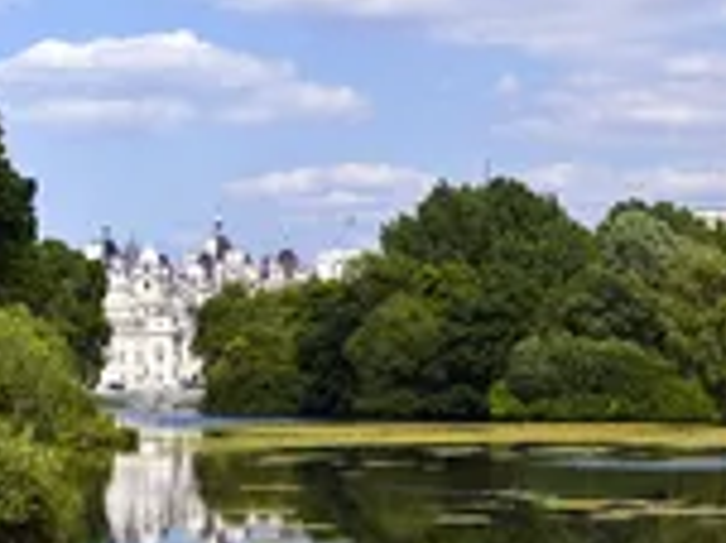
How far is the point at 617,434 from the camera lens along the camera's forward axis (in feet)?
240

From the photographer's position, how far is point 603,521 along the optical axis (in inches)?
1394

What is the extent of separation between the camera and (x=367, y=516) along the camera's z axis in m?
37.5

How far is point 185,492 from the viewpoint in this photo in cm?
4566

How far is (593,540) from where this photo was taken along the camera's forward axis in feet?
105

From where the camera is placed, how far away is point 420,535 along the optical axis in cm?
3335

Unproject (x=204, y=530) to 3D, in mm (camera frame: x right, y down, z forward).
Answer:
(-2256, 3729, 35310)

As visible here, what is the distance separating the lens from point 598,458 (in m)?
57.6

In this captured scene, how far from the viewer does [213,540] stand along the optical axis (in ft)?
110

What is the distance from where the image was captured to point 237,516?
38134 mm

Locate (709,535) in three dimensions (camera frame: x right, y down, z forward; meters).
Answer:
(4.64, 3.55, 32.47)
